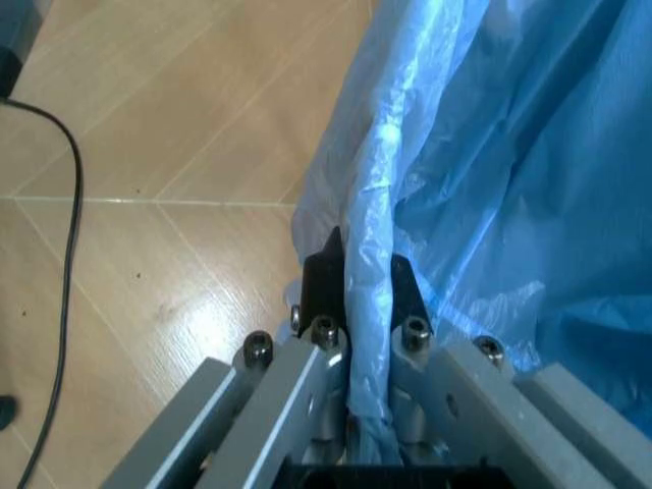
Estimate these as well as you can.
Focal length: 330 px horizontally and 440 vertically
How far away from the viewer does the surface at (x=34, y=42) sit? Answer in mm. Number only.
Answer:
539
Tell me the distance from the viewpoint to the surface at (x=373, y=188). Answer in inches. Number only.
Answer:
4.2
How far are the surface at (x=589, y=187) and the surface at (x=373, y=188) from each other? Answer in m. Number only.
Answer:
0.155
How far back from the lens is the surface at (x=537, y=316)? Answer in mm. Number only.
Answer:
210
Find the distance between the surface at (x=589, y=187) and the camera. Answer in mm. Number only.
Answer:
185
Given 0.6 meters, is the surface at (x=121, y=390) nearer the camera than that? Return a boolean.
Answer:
true
